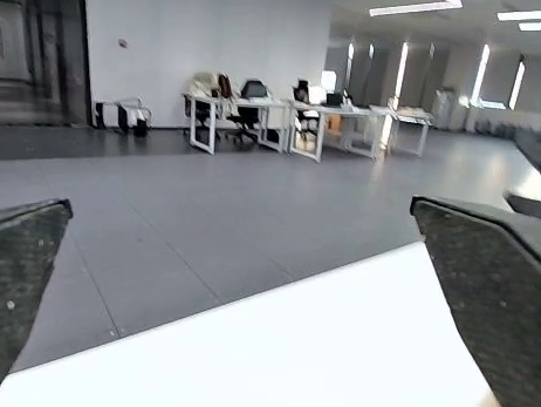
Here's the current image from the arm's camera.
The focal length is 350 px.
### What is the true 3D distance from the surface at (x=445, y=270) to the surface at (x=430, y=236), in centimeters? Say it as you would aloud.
one centimetre

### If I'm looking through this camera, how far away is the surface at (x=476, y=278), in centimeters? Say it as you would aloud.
seven centimetres

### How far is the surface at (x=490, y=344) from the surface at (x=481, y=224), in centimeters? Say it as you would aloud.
two centimetres

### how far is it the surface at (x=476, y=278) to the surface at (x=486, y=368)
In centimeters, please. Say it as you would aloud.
two centimetres

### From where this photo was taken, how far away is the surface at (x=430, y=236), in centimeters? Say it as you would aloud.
nine centimetres

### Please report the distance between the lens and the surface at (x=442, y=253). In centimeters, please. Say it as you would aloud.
eight centimetres

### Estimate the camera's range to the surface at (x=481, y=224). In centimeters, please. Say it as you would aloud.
seven centimetres

